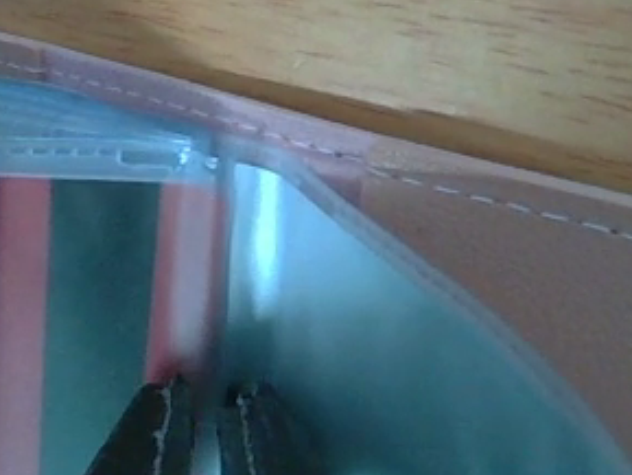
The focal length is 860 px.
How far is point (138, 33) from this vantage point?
9.1cm

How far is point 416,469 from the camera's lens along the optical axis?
0.288 ft

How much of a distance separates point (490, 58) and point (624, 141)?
1.3 centimetres

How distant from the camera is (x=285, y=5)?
0.269 ft

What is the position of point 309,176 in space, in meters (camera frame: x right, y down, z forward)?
(-0.001, -0.006, 0.084)

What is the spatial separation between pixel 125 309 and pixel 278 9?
0.114 ft

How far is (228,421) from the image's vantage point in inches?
3.52

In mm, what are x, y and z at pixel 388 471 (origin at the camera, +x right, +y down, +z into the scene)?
(7, 23, 89)

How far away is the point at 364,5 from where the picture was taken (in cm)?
7.9

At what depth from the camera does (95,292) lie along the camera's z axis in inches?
3.51

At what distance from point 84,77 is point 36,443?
0.041 meters

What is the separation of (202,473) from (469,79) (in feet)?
0.164

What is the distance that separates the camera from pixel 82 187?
0.086 meters

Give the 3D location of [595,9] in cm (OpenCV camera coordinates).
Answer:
(2.2, -1.8, 7.0)

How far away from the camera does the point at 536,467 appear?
0.083 metres

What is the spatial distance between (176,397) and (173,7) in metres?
0.040

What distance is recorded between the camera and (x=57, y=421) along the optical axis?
0.310ft

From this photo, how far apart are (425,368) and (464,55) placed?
0.029m
